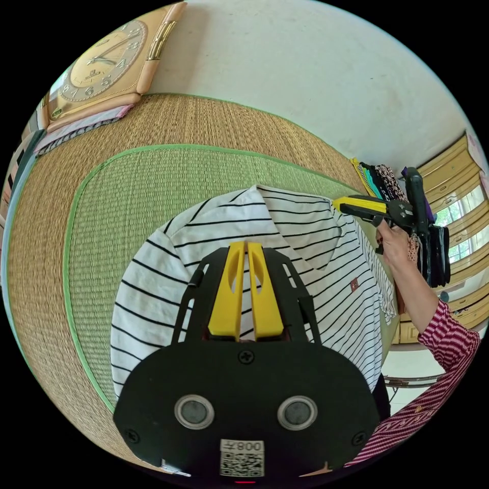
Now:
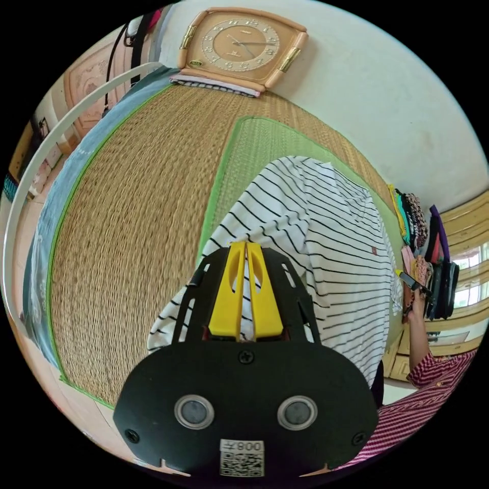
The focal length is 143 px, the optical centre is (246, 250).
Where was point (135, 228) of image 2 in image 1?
out of view
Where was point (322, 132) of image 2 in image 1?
[244, 123]
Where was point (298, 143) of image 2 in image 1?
[186, 174]
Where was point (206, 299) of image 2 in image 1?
on the gripper
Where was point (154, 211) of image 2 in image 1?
out of view
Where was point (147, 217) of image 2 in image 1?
out of view
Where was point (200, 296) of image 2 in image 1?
on the gripper
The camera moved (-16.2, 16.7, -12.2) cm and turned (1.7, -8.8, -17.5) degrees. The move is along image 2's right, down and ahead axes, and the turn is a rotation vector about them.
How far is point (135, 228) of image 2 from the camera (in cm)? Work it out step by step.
In image 1: out of view, so can't triangulate
Depth: about 15.7 cm
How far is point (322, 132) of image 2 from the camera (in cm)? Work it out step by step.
In image 1: (244, 123)
Lens distortion: too large to triangulate
Depth: about 39.4 cm
